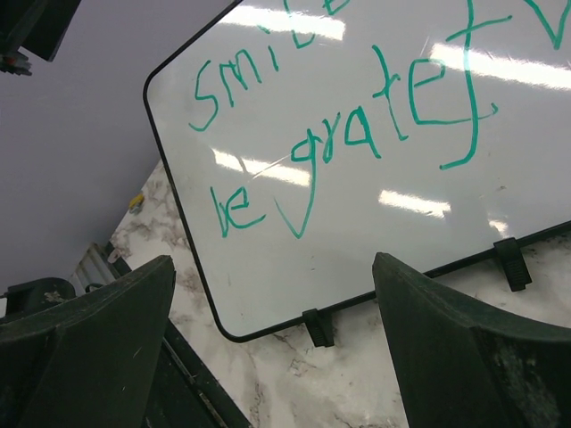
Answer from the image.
To reach the whiteboard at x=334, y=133, the hand has to go right.
The gripper's remaining advance to be level with the whiteboard is 15.4 centimeters.
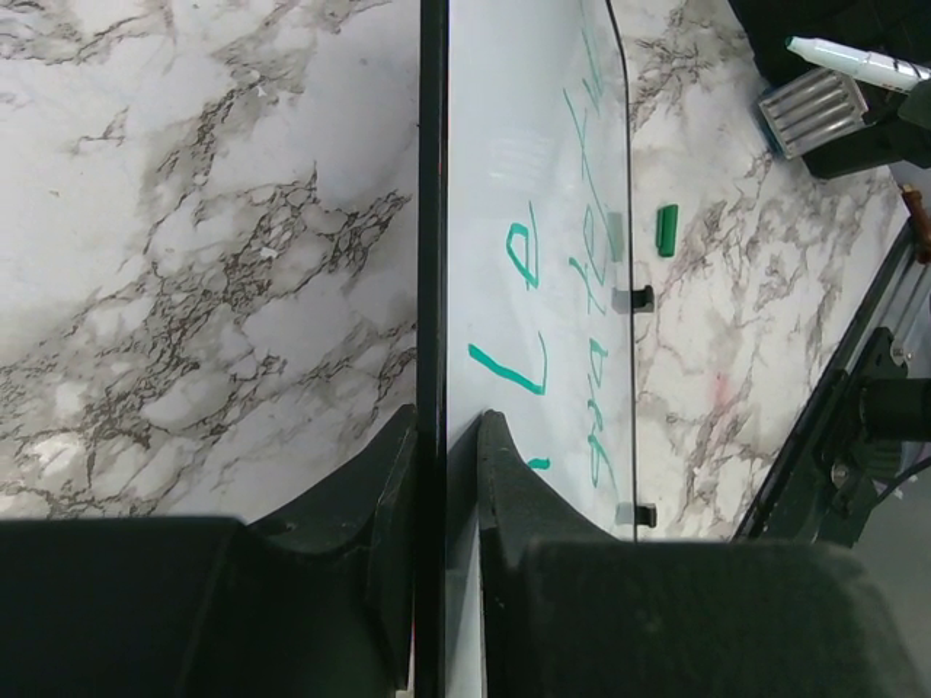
To reach the white marker, the hand has to go right.
The gripper's remaining advance to be level with the white marker is 14.5 centimeters.
